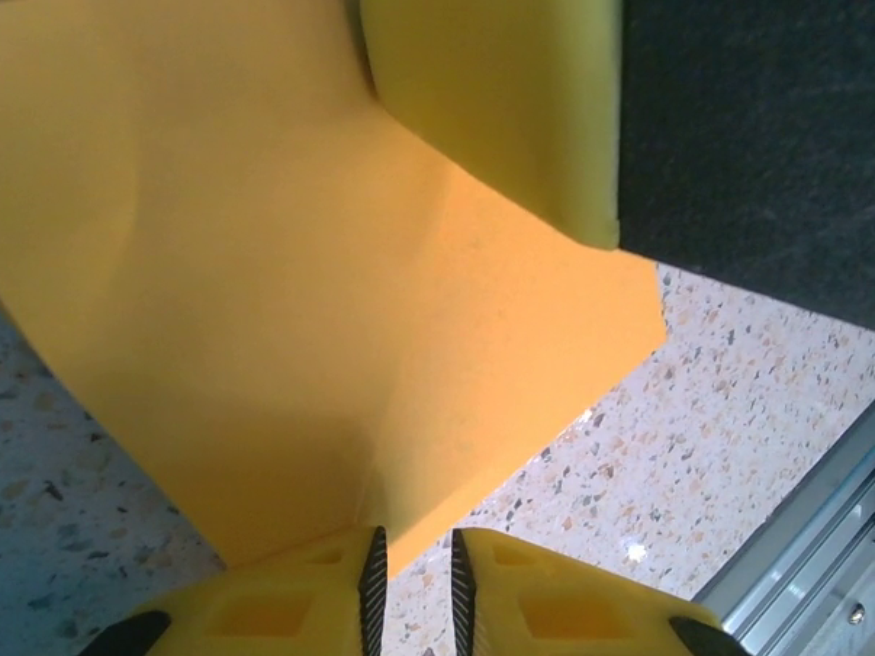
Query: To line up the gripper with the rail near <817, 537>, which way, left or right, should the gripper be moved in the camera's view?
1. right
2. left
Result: 1.
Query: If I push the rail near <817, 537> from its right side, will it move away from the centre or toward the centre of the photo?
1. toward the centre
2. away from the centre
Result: 1.
